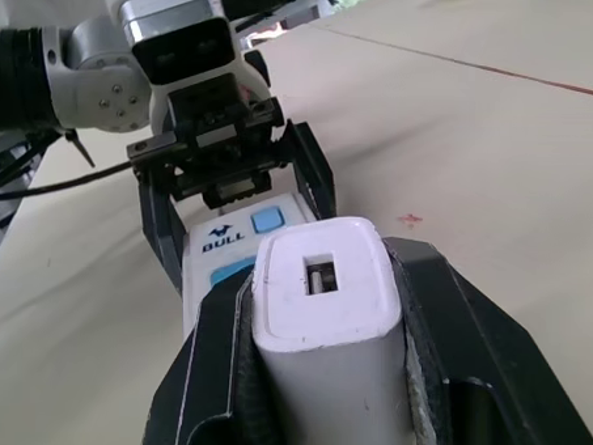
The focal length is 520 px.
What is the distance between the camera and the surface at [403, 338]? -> The camera is 7.2 centimetres from the surface at [403, 338].
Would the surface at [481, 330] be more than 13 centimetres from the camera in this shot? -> nope
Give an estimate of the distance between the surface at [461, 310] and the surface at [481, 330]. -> About 0.4 centimetres.
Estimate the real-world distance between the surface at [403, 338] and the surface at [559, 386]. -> Roughly 2.0 centimetres.
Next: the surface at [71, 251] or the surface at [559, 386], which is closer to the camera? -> The surface at [559, 386], by the look of it.
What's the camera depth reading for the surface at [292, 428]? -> 7.7 centimetres, roughly.
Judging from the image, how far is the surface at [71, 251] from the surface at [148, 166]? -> It's about 13.0 centimetres.
